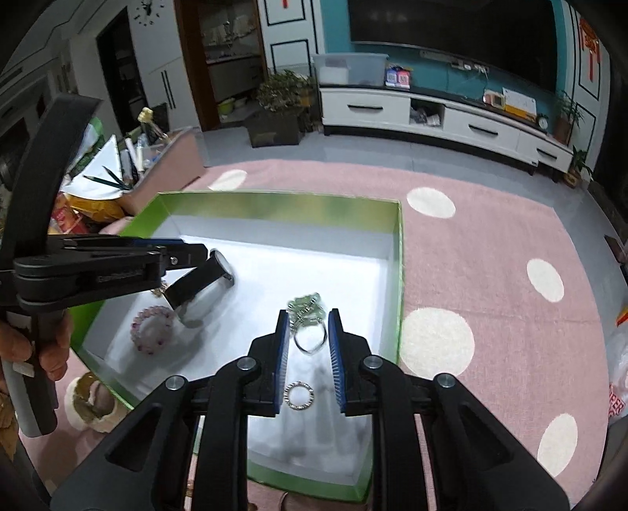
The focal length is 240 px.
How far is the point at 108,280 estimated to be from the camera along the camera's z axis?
79 millimetres

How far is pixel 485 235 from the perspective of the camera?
0.25 metres

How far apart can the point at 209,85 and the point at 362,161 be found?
6.681 feet

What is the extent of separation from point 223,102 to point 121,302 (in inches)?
123.98

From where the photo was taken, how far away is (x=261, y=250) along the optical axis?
263 millimetres

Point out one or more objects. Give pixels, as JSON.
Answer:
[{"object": "sparkly ring", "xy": [299, 395]}, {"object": "pink bead bracelet", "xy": [151, 328]}, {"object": "thin silver ring", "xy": [310, 340]}]

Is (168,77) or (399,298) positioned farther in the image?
(168,77)

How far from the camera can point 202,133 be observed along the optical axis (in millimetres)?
2214

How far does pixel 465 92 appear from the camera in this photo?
47.82 inches

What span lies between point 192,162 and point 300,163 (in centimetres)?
20.9

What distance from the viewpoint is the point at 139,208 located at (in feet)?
1.06

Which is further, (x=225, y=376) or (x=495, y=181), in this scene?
(x=495, y=181)

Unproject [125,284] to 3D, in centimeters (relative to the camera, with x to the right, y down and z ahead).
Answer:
(-8.5, 1.3, 8.7)

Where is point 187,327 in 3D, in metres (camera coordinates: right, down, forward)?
(-0.118, 0.069, 0.204)

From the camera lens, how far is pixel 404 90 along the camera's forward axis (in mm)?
1200

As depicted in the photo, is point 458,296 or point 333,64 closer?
point 458,296

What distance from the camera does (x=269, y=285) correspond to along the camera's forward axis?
23.1cm

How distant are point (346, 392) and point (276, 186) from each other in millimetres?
332
